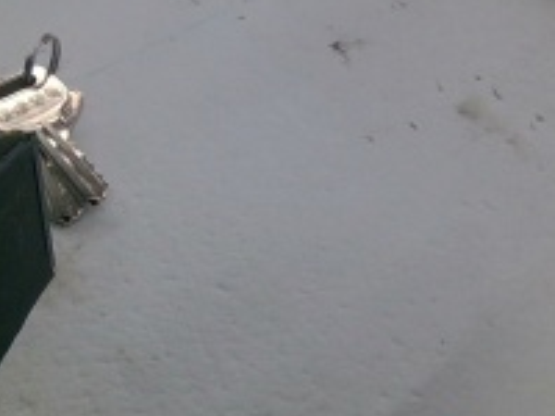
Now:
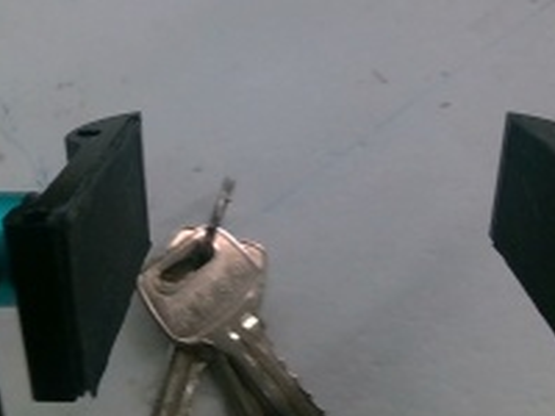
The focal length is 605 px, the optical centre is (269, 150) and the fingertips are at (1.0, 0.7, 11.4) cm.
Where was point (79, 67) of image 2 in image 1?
out of view
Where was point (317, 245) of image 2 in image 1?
[124, 94]
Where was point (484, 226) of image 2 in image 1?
[257, 89]
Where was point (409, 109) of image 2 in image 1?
[213, 19]
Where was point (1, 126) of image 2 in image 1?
out of view
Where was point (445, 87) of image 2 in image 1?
[244, 7]
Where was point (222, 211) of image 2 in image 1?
[55, 72]
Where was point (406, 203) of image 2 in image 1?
[198, 73]
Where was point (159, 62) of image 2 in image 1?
out of view
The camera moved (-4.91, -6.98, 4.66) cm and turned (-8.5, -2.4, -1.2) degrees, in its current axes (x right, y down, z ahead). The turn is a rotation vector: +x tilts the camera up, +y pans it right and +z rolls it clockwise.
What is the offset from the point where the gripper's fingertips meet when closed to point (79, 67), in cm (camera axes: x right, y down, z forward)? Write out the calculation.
Same point in image 1: out of view, so can't triangulate
Depth by eye ≈ 16.5 cm
Right of the camera = (x − centre x) × depth ÷ focal length = (79 − 269) × 16.5 ÷ 605 = -5.2 cm
Down from the camera = (y − centre y) × depth ÷ focal length = (67 − 150) × 16.5 ÷ 605 = -2.3 cm
From the fingertips = (right, down, depth) − fingertips = (-5.2, -2.3, 16.5) − (1.0, 0.7, 11.4) = (-6.2, -3.0, 5.1) cm
Would closing now pinch that exact spot? no
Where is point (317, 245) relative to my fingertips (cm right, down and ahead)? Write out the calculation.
Same point in image 1: (124, 94)
Lens distortion: small
With the camera's turn undone = (124, 94) rotated by (8.5, 2.4, 1.2) degrees = (149, 0)
Parallax in y = 0 − 245 = -245 px
Pixels from centre = 0 − 150 = -150 px
Depth = (focal length × move down − pixels from centre × move ahead) ÷ parallax = (605 × (-6.98) − (-150) × 4.66) ÷ (-245) = (-4222.9 − (-699)) ÷ (-245) = -3523.9 ÷ (-245) = 14.4 cm
Right of the camera = (x − centre x) × depth ÷ focal length = (317 − 269) × 14.4 ÷ 605 = 1.1 cm
Down from the camera = (y − centre y) × depth ÷ focal length = (245 − 150) × 14.4 ÷ 605 = 2.3 cm
From the fingertips = (right, down, depth) − fingertips = (1.1, 2.3, 14.4) − (1.0, 0.7, 11.4) = (0.1, 1.6, 3.0) cm
Would closing now pinch that exact spot? no
